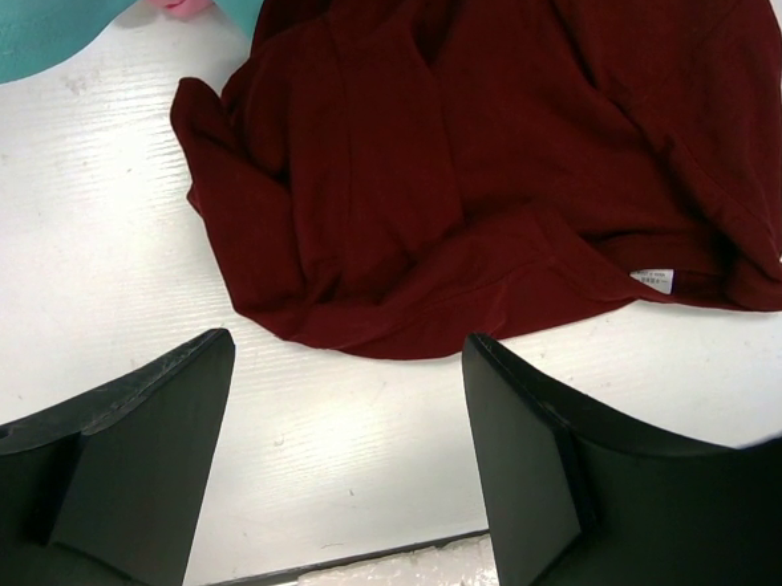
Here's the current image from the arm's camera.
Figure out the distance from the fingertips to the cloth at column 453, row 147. about 17.1 centimeters
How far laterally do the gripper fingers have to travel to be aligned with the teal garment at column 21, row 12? left: 9.7 centimeters
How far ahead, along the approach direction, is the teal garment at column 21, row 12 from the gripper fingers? about 7.6 centimeters
